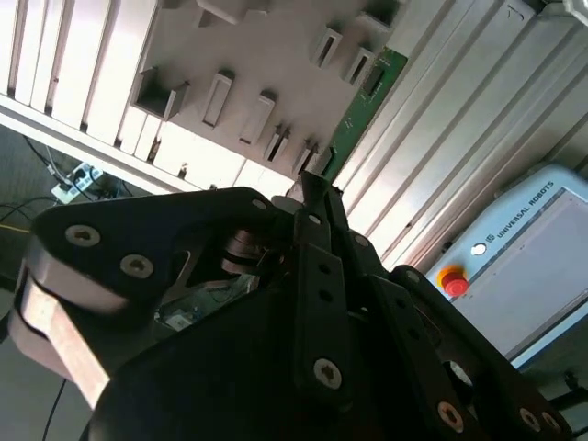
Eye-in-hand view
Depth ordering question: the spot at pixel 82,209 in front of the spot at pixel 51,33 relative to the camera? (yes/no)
yes

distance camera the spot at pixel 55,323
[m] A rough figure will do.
0.07 meters

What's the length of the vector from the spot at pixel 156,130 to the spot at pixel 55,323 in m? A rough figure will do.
0.37 meters

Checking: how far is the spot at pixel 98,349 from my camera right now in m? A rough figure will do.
0.07 meters

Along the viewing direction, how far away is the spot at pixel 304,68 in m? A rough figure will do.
0.36 meters

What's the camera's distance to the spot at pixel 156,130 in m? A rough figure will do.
0.41 meters

